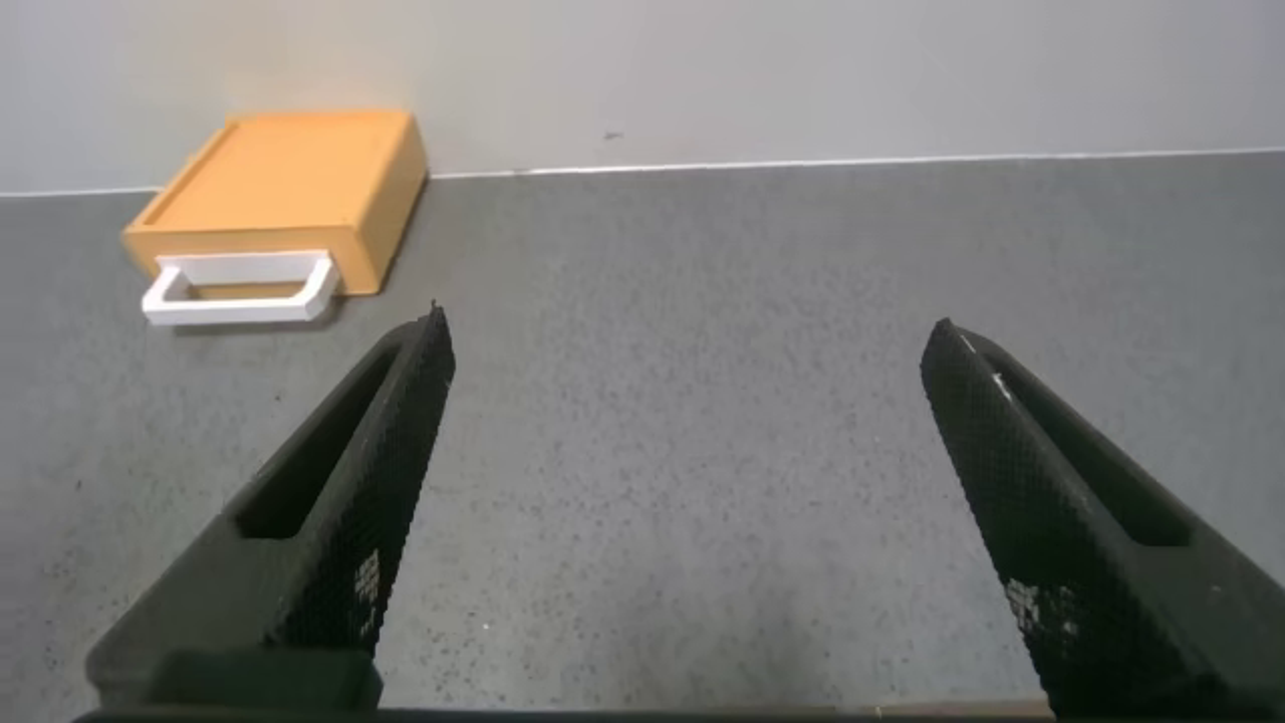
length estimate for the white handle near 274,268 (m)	0.15
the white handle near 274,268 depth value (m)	0.55
